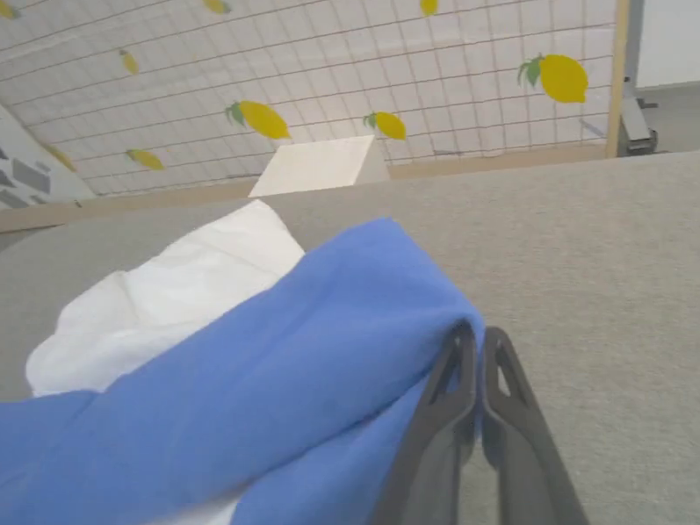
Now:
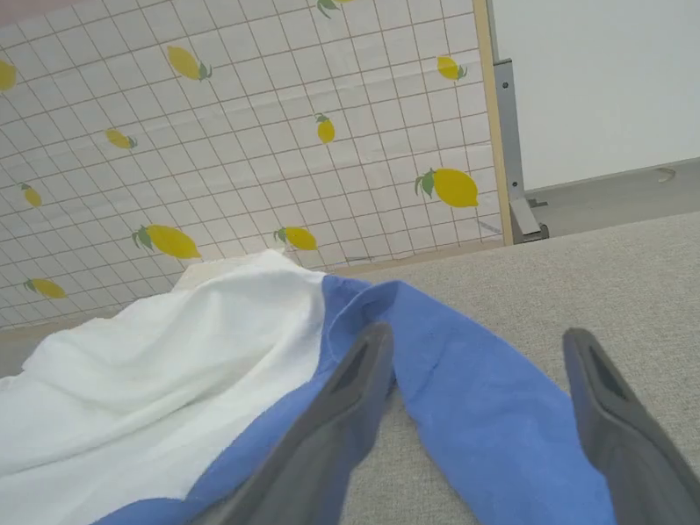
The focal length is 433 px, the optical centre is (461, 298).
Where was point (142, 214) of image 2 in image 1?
[235, 88]
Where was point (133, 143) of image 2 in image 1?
[228, 8]
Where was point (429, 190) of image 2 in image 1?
[533, 80]
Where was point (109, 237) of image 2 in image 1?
[203, 111]
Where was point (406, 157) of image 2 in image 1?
[514, 38]
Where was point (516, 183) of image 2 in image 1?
[628, 79]
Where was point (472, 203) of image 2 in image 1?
[579, 99]
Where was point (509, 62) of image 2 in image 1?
out of view
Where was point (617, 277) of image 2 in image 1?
out of view
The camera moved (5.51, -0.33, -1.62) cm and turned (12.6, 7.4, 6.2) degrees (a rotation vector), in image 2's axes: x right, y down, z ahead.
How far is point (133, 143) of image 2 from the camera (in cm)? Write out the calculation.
Same point in image 1: (228, 8)
Lens distortion: too large to triangulate
Depth by eye ~ 75.2 cm
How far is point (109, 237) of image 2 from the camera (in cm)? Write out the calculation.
Same point in image 1: (203, 111)
Lens distortion: too large to triangulate
Depth by eye ~ 86.7 cm
